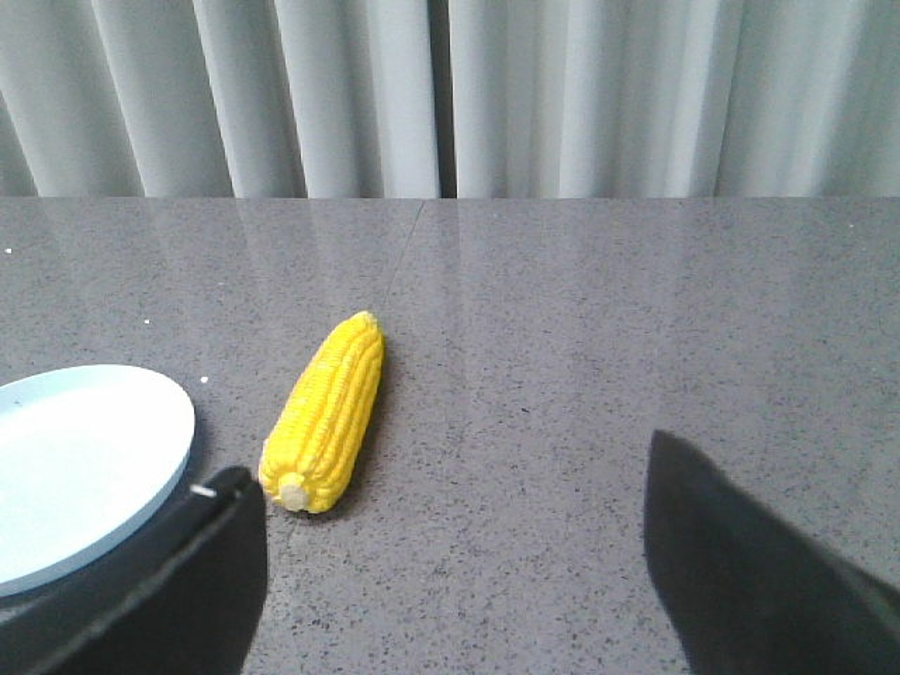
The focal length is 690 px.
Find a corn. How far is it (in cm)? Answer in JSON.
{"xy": [311, 449], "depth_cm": 36.9}
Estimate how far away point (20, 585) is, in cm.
35.3
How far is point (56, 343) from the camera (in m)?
0.553
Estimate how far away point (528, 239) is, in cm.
66.6
